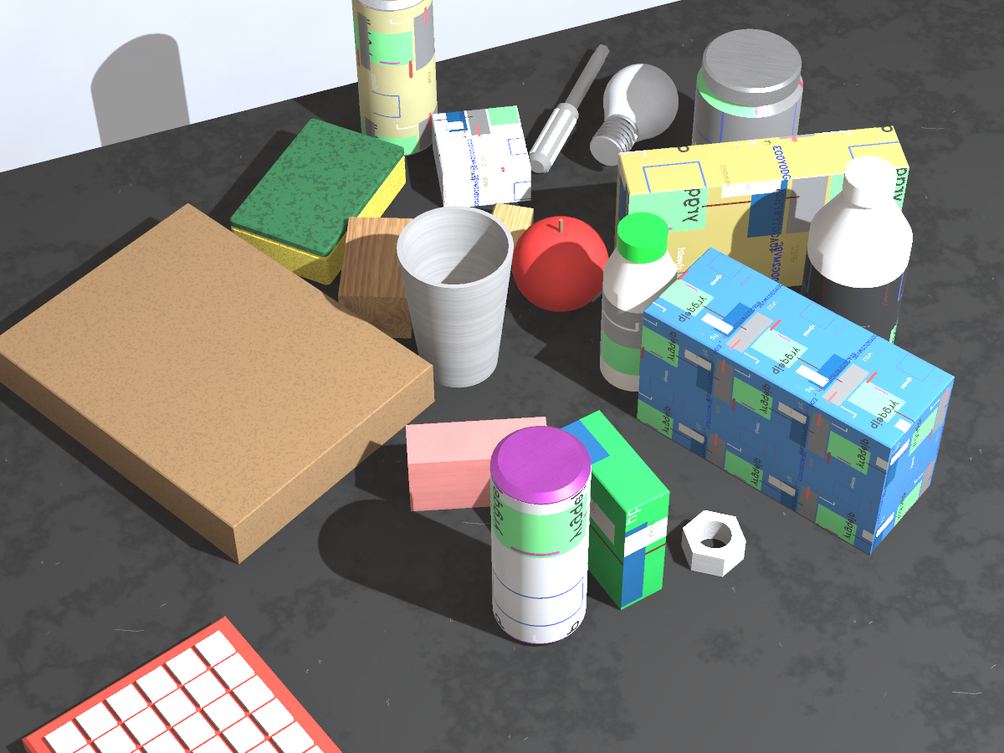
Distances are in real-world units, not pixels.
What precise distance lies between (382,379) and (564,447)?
200mm

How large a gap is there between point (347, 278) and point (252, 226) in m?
0.083

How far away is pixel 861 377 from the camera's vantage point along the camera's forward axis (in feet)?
3.941

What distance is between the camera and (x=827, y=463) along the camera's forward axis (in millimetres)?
1213

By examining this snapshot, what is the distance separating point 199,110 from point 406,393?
60.0 cm

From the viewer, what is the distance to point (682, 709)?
3.838ft

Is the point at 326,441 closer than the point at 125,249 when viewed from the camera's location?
Yes

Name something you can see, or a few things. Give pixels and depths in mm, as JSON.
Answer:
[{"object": "screwdriver", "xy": [564, 117], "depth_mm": 1471}, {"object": "cup", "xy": [457, 311], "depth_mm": 1266}]

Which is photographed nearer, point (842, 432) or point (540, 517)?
point (540, 517)

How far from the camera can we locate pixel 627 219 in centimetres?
125.9

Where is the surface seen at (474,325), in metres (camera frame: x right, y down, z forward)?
(-0.016, -0.031, 1.280)

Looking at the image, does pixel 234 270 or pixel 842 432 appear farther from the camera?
pixel 234 270

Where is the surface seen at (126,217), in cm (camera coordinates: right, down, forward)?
(-25.2, -10.7, 143.3)

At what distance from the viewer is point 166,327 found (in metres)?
1.317

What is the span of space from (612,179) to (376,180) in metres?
0.165

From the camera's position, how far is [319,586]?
1227 mm

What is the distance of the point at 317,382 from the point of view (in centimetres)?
128.6

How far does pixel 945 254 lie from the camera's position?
4.607ft
